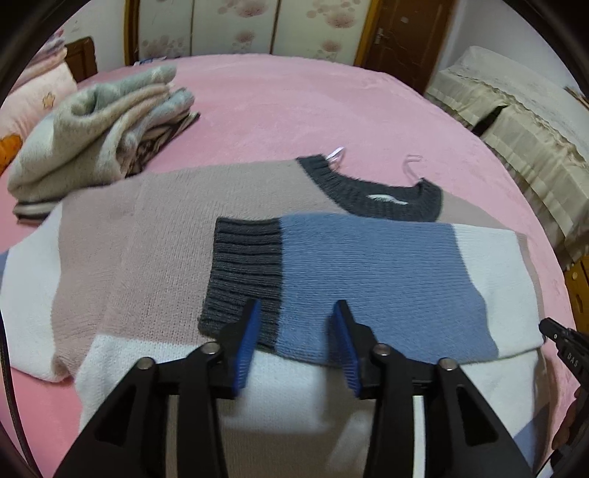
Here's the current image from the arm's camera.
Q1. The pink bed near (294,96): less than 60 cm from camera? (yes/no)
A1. yes

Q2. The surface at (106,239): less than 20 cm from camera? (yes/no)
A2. yes

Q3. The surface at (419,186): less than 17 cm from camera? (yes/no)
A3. no

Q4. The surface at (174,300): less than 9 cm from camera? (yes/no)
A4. no

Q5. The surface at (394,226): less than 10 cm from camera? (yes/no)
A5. no

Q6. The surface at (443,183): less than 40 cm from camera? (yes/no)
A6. yes

